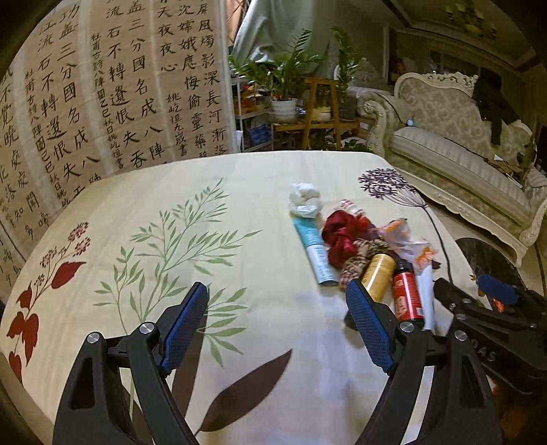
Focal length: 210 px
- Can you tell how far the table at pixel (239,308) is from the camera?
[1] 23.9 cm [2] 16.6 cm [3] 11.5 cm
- [2] 16.6 cm
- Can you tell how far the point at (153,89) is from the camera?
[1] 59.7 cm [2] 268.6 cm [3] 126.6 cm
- [1] 59.7 cm
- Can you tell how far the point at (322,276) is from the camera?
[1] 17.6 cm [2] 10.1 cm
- [1] 17.6 cm
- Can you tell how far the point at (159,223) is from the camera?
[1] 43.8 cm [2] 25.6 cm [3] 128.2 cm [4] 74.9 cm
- [2] 25.6 cm
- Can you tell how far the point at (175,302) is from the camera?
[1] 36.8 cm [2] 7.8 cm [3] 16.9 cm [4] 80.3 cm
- [3] 16.9 cm
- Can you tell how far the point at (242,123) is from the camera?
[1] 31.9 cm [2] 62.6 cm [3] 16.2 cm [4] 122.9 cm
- [4] 122.9 cm
